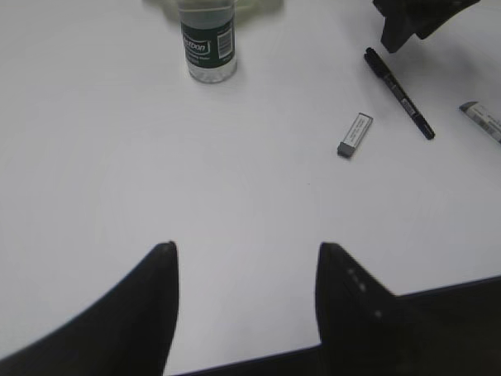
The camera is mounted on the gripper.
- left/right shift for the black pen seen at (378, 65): 0.159 metres to the right
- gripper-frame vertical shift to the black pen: 0.007 metres up
